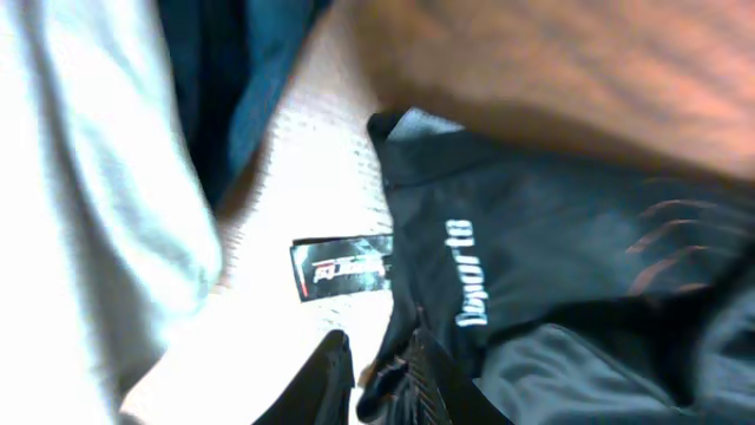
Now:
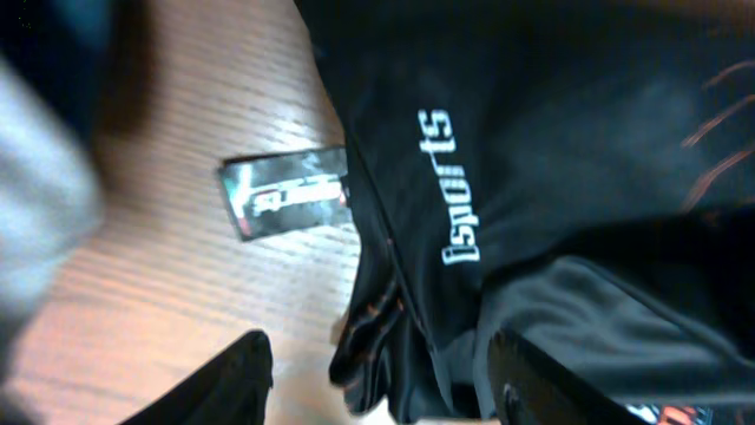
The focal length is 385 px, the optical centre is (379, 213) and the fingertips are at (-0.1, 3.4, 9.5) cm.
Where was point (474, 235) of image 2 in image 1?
[484, 306]
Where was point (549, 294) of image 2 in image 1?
[536, 352]
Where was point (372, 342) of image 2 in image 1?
[397, 385]
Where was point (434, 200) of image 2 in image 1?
[454, 279]
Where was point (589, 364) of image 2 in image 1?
[570, 409]
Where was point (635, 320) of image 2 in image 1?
[601, 374]
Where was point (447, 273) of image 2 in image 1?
[460, 333]
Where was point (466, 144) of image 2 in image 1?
[482, 243]
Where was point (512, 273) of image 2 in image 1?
[509, 334]
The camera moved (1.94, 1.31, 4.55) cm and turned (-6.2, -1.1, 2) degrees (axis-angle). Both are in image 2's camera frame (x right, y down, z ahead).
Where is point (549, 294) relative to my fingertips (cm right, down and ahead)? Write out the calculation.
Same point in image 1: (536, 352)
Lens distortion: small
Without the rotation = (536, 352) rotated by (6.2, 1.1, -2) degrees = (544, 302)
Parallax in y = 302 - 294 = 8 px, too small to triangulate
Depth ~ 14.2 cm
Right of the camera = (x - centre x) * depth / focal length = (549 - 379) * 14.2 / 385 = 6.3 cm
Down from the camera = (y - centre y) * depth / focal length = (294 - 213) * 14.2 / 385 = 3.0 cm
From the fingertips = (right, down, depth) - fingertips = (6.3, 3.0, 14.2) - (-0.1, 3.4, 9.5) = (6.4, -0.4, 4.7) cm
If I closed now, would that point be between the fingertips? no
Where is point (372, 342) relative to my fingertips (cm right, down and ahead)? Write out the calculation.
Same point in image 1: (397, 385)
Lens distortion: small
Without the rotation = (397, 385) rotated by (6.2, 1.1, -2) degrees = (409, 337)
Parallax in x = 409 - 372 = 37 px
Pixels from centre = 409 - 379 = 30 px
Depth = (focal length * move right - pixels from centre * move ahead) / parallax = (385 * 1.94 - 30 * 4.55) / 37 = (746.9 - 136.5) / 37 = 610.4 / 37 = 16.5 cm
Right of the camera = (x - centre x) * depth / focal length = (372 - 379) * 16.5 / 385 = -0.3 cm
Down from the camera = (y - centre y) * depth / focal length = (342 - 213) * 16.5 / 385 = 5.5 cm
From the fingertips = (right, down, depth) - fingertips = (-0.3, 5.5, 16.5) - (-0.1, 3.4, 9.5) = (-0.2, 2.1, 7.0) cm
If I closed now, would that point be between the fingertips? no
